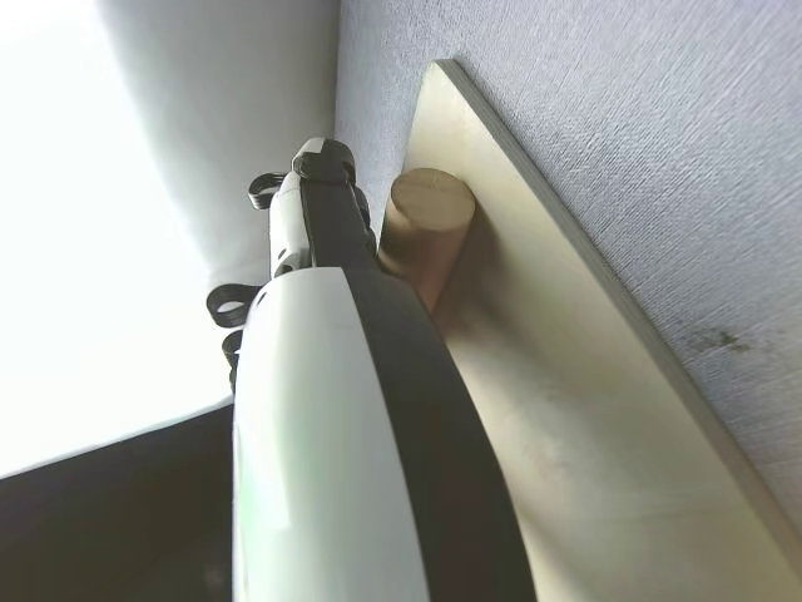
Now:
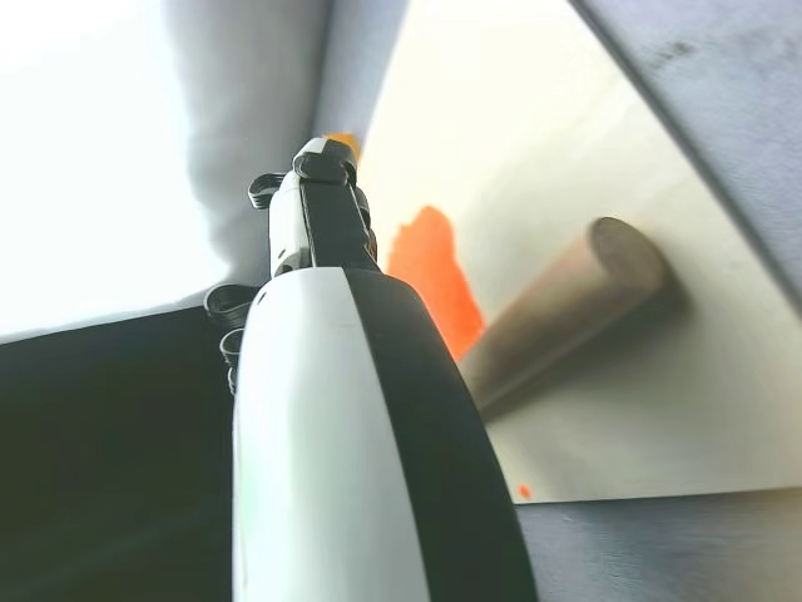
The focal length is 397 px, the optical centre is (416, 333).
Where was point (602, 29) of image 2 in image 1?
[608, 275]
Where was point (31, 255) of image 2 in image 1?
[75, 390]
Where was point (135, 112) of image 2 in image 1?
[150, 267]
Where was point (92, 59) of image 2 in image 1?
[100, 234]
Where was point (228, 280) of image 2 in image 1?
hidden
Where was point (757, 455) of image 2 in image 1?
out of view
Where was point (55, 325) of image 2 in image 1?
[106, 438]
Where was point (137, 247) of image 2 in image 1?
[171, 369]
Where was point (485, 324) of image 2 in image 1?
hidden
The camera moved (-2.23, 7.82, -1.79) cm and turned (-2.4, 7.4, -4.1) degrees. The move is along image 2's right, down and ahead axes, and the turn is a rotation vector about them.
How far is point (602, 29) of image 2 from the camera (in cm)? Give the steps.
Match in image 1: (608, 275)
Lens distortion: too large to triangulate
Depth: about 11.7 cm
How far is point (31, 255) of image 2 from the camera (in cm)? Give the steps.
Match in image 1: (75, 390)
Lens distortion: too large to triangulate
Depth: about 30.8 cm
